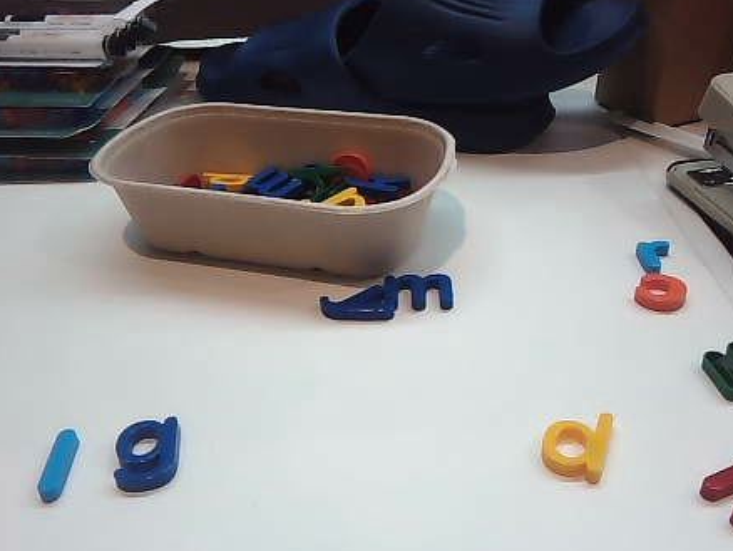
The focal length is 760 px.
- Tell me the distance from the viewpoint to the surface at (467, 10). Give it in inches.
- 18.5 inches, roughly.
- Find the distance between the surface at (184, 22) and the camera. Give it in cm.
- About 67.1 centimeters.
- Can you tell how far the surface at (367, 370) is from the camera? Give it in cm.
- Depth: 32.7 centimeters.
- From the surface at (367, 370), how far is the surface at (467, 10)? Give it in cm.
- Roughly 25.5 centimeters.
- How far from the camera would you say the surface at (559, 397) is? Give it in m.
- Depth: 0.306 meters.
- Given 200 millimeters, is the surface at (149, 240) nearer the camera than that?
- No
